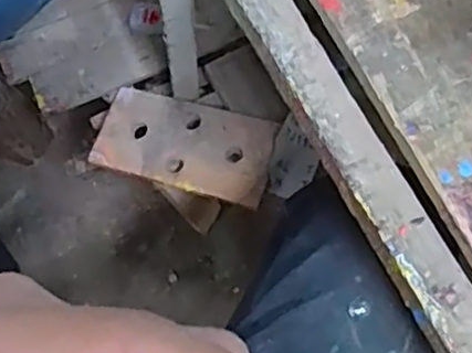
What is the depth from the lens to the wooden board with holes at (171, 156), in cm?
71.2
